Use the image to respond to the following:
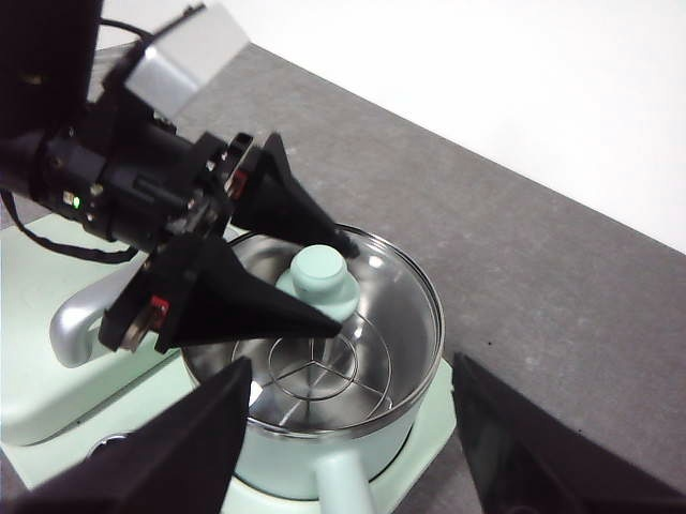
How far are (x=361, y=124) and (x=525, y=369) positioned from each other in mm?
451

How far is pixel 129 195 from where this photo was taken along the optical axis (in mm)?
205

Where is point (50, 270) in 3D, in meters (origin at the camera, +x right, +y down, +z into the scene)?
(-0.225, 0.011, 0.363)

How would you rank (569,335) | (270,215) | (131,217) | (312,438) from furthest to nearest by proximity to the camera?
1. (569,335)
2. (270,215)
3. (312,438)
4. (131,217)

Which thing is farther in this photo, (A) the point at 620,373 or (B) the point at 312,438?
(A) the point at 620,373

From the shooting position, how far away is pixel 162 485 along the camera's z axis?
7.6cm

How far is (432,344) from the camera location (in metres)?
0.29

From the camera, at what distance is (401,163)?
2.229 ft

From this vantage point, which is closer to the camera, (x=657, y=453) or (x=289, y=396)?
(x=289, y=396)

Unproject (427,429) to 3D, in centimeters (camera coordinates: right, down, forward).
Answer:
(5.3, 12.3, 34.0)

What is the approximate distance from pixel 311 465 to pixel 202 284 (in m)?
0.12

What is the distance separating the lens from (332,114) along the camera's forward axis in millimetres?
762

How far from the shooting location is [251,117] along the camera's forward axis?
72.8 cm

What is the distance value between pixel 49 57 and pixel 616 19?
1.836 ft

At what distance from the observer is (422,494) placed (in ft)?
1.19

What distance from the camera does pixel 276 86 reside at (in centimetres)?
80.9

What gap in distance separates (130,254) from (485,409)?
0.23 m

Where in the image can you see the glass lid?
[370,320]
